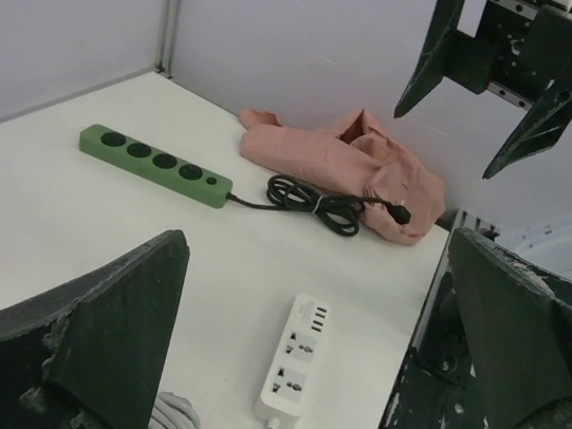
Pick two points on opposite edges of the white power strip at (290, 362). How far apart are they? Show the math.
Real span ≈ 5.1 cm
Edge pixels: (274, 356), (317, 372)
Span in the image = √((317 − 274)² + (372 − 356)²) = 46 px
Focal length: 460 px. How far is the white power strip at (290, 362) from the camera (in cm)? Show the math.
Depth = focal length × real span ÷ span in the image = 460 × 5.1 ÷ 46 = 51.0 cm
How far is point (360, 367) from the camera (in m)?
0.565
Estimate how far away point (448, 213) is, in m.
0.916
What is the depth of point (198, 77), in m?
1.031
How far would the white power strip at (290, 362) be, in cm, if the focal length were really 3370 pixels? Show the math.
Depth = focal length × real span ÷ span in the image = 3370 × 5.1 ÷ 46 = 373.6 cm
